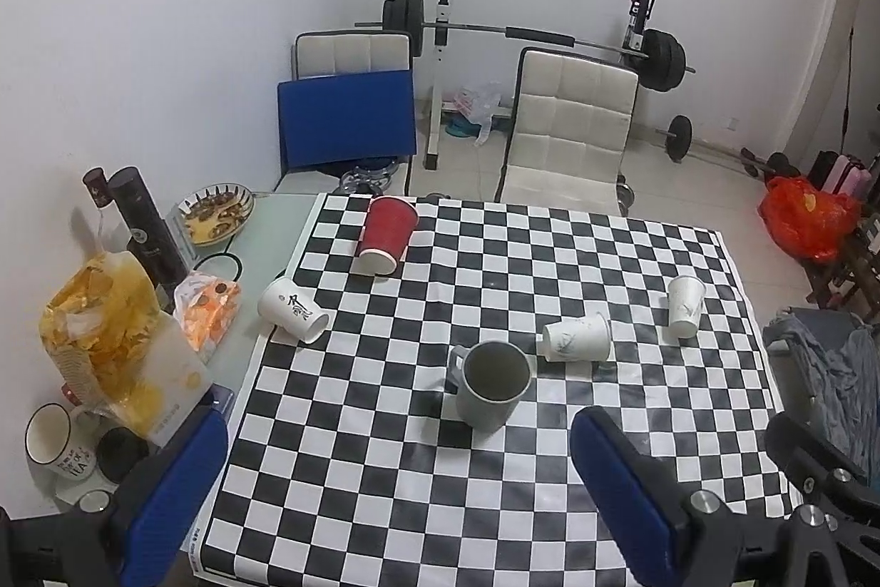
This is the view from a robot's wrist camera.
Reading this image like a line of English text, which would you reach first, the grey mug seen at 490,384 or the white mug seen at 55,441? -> The white mug
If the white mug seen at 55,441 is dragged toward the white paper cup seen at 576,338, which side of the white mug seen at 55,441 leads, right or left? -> Right
